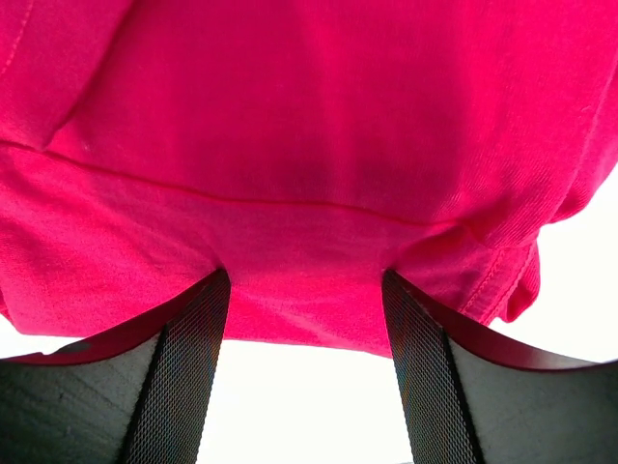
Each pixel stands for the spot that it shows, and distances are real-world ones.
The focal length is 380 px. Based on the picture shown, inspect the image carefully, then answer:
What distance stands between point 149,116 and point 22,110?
1.25 inches

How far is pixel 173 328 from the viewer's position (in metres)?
0.089

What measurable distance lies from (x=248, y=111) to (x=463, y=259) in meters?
0.084

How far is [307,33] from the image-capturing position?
0.294 feet

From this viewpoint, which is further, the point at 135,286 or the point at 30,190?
the point at 135,286

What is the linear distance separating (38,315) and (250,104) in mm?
124

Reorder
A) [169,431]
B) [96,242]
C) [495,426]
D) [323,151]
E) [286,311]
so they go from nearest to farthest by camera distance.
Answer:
1. [495,426]
2. [169,431]
3. [323,151]
4. [96,242]
5. [286,311]

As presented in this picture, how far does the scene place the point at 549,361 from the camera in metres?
0.063

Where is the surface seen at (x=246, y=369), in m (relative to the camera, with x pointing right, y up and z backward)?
(-0.036, -0.077, -0.211)

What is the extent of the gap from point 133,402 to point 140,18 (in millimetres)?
84

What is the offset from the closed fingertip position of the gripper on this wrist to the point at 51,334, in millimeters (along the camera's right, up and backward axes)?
(-107, -26, -10)

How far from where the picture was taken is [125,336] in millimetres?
81

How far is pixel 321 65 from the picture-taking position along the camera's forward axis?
0.095 metres

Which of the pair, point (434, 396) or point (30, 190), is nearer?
point (434, 396)

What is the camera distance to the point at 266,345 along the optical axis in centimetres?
19.4

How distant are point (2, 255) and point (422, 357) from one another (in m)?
0.142

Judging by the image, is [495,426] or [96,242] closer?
[495,426]

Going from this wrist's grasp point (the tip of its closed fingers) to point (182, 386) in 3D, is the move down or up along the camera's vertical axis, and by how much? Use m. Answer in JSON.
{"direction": "down", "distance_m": 0.021}

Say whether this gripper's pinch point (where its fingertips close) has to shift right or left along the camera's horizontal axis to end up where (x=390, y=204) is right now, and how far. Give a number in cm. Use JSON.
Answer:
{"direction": "right", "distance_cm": 2.7}

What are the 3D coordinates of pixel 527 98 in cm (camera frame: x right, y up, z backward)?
(5.7, 3.5, -9.8)

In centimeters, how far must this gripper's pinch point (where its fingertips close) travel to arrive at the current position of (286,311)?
1.8

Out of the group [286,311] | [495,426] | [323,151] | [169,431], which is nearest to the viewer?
[495,426]

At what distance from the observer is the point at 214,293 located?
0.412 feet

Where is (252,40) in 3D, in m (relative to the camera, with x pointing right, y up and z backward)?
(-0.014, 0.046, -0.091)

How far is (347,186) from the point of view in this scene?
0.371ft

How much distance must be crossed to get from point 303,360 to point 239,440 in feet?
0.383

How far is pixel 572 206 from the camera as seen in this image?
12.4 cm
